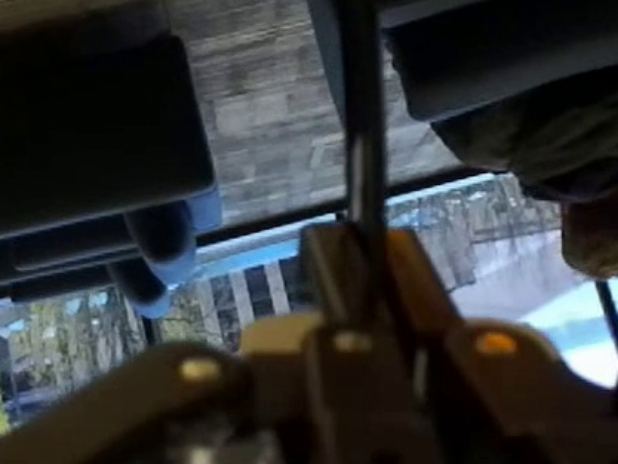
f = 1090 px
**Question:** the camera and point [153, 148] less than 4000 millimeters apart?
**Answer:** yes

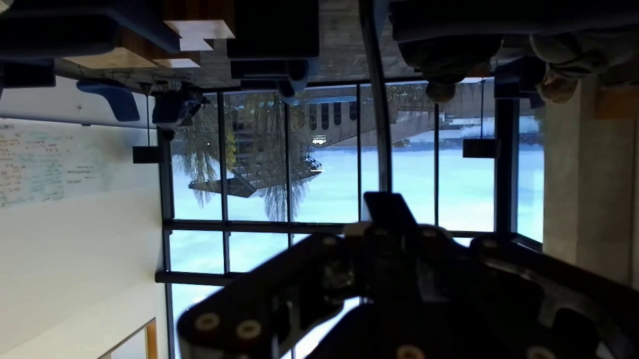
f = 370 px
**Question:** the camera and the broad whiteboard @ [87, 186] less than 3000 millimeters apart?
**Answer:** no

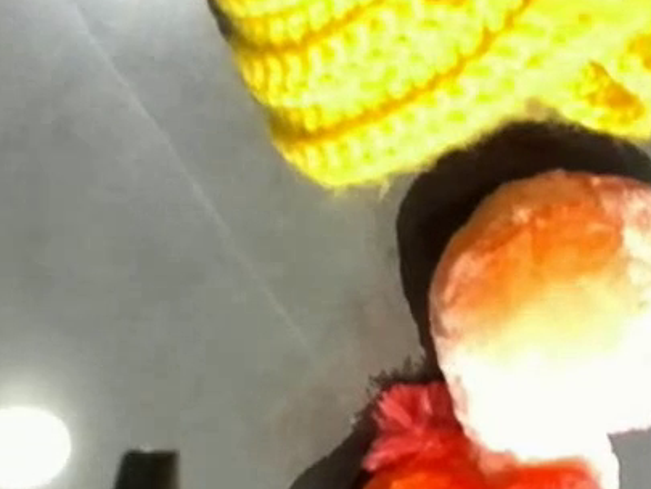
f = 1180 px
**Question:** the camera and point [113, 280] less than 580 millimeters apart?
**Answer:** yes

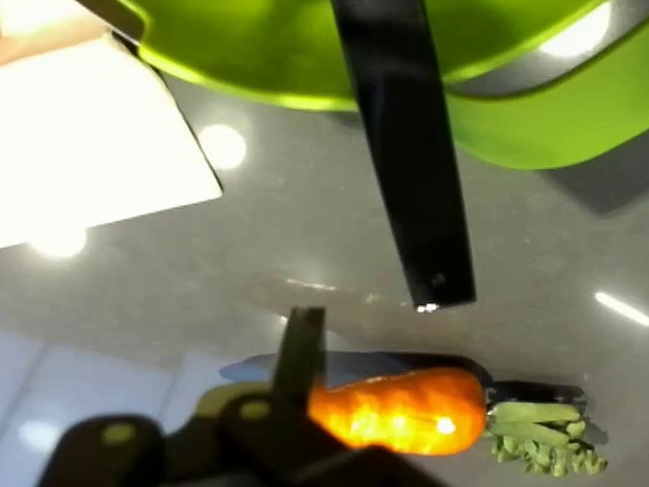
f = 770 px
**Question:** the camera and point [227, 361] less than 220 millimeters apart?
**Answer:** no

